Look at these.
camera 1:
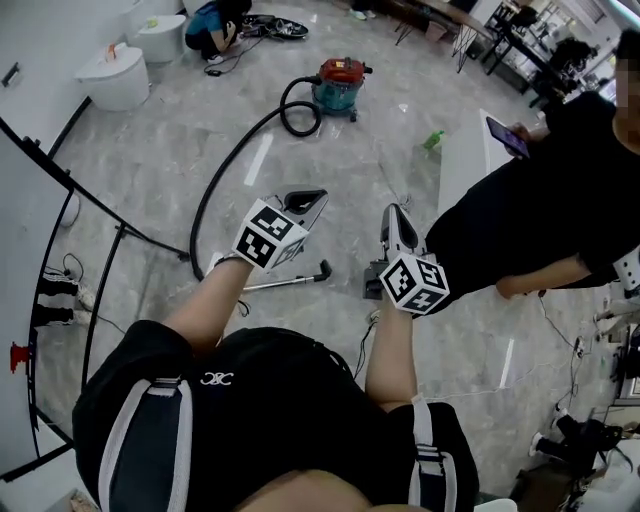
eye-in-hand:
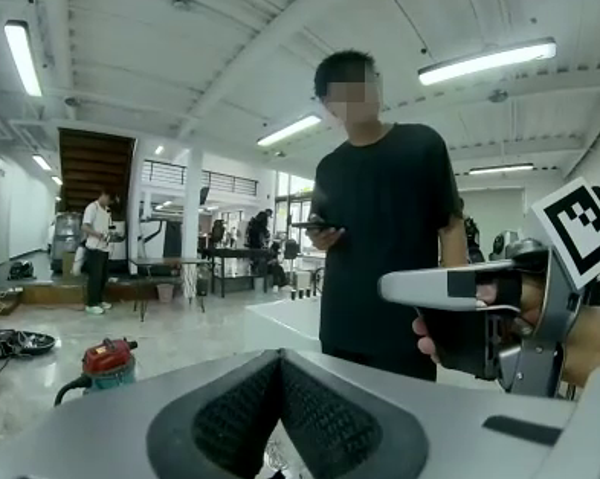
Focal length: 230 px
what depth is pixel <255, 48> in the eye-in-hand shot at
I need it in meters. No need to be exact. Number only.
1.7
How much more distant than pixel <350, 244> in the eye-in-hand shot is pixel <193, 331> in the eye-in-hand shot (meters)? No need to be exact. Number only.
1.7
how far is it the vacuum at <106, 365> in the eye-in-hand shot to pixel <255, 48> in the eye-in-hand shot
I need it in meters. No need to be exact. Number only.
2.7
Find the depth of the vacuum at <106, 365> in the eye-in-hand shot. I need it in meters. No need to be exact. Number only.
0.9
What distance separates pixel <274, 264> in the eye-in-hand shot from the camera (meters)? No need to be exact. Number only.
4.9
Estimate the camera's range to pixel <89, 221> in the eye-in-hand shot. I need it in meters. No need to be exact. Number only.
2.3
